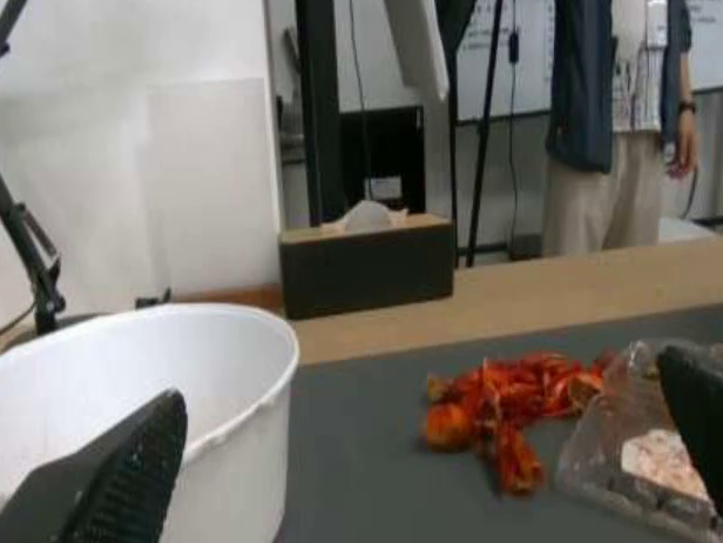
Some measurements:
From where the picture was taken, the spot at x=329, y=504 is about 0.409 m away.
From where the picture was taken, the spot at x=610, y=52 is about 1.543 m away.
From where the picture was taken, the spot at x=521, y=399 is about 0.484 m away.
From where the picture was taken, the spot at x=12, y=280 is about 0.794 m away.
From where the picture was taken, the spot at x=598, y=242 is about 1.705 m away.
